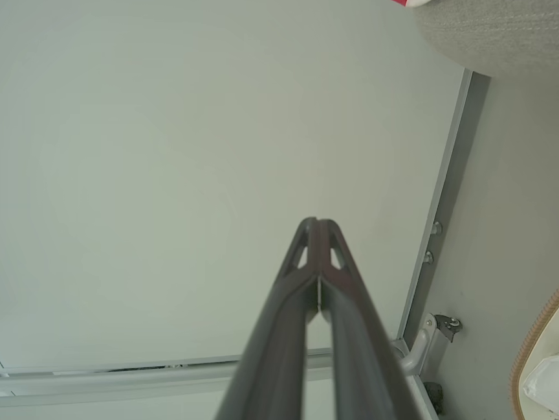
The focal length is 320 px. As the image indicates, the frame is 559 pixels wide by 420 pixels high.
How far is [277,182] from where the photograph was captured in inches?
29.13

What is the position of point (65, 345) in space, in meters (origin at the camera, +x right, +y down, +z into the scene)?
(-0.618, 0.390, 0.931)

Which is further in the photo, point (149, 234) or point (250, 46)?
point (149, 234)

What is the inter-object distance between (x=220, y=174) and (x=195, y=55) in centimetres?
23.6

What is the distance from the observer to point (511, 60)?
0.814ft

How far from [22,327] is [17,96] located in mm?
631

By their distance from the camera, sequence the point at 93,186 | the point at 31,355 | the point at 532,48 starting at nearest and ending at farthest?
1. the point at 532,48
2. the point at 93,186
3. the point at 31,355

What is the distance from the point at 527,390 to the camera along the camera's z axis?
39.3 cm

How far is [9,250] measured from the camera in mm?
784

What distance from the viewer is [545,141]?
0.542 metres

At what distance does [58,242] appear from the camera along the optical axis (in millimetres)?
781

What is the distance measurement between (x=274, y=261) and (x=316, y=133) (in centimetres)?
34.2

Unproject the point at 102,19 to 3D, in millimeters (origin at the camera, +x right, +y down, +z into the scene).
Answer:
(-313, -338, 594)

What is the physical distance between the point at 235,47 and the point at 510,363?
0.851 metres

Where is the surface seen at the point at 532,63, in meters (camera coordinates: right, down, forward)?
(0.195, -0.114, 0.226)

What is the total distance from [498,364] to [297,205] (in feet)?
1.910

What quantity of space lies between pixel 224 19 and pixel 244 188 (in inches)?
13.04

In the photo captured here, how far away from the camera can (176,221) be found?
77.1cm

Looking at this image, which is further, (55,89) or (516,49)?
(55,89)

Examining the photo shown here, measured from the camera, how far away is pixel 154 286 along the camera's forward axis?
0.850m

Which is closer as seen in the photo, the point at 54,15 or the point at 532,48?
the point at 532,48

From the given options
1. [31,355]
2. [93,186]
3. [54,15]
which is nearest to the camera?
[54,15]

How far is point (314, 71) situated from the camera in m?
0.640
